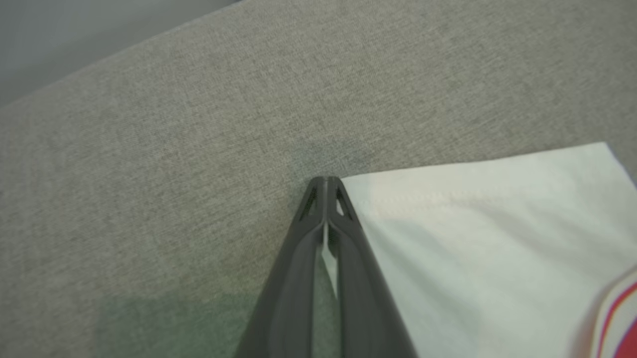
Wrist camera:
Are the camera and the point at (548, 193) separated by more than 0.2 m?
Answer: nope
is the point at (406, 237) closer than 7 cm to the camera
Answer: nope
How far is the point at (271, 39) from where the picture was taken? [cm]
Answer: Somewhere near 11.4 cm.
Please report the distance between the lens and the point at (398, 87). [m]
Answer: Around 0.108 m.
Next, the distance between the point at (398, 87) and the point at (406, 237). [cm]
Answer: It's about 6.5 cm.
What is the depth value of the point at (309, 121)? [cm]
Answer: About 10.3 cm.
